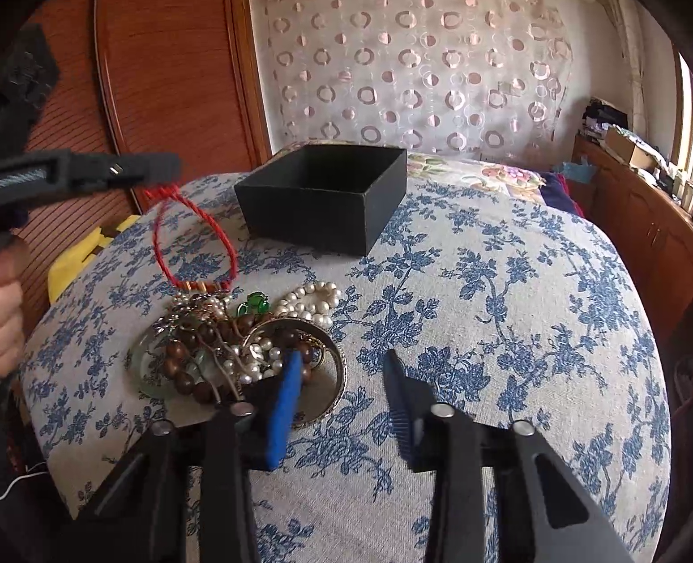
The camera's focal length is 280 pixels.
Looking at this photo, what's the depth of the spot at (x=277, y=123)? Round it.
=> 204 cm or so.
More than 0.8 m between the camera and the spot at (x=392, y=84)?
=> yes
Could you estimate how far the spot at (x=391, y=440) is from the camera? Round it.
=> Approximately 12 cm.
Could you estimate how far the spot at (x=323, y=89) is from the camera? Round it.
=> About 175 cm.
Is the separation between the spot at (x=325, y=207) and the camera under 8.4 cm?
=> no
